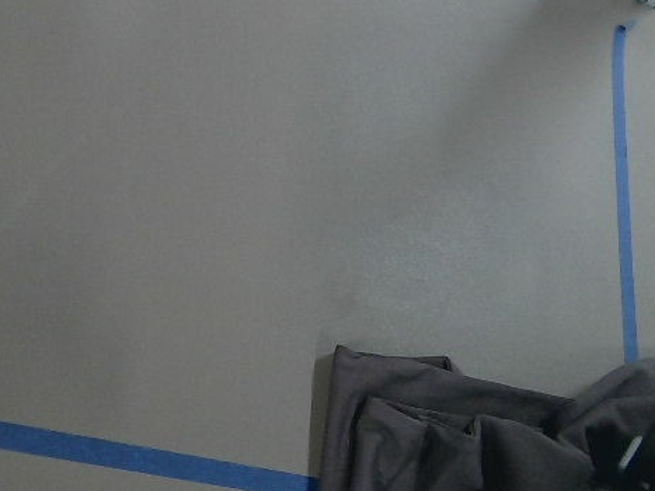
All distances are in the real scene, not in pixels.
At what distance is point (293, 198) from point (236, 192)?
0.097 ft

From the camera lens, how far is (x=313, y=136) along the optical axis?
0.349 m

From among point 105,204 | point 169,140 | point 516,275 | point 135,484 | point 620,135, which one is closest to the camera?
point 135,484

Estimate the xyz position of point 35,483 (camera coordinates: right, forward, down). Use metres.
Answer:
(-0.112, 0.247, 0.091)

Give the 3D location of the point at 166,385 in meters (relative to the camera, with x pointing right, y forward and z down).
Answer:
(-0.069, 0.277, 0.060)

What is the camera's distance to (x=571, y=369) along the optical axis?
0.353 meters

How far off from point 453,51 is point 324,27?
0.085 m

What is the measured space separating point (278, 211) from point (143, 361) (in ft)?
0.323

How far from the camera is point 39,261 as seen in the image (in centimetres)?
27.7

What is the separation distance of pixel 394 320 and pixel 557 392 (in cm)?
9.9

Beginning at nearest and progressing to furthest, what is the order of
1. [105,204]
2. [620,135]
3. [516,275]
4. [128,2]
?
[105,204] → [128,2] → [516,275] → [620,135]

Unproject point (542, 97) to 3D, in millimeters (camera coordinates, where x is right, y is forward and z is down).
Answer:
(137, 422, -94)

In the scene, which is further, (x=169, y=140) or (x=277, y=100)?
(x=277, y=100)

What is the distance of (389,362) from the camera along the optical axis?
31.2 cm

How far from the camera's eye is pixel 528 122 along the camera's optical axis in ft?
1.342

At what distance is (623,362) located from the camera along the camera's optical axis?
368mm

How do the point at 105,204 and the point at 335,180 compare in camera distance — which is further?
the point at 335,180

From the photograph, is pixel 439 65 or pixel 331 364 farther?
pixel 439 65

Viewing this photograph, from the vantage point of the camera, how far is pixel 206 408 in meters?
0.279

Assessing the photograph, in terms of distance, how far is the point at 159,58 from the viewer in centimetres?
33.4

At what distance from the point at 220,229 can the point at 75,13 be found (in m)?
0.130

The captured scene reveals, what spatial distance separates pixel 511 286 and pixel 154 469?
0.684 ft

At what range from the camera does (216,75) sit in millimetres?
342
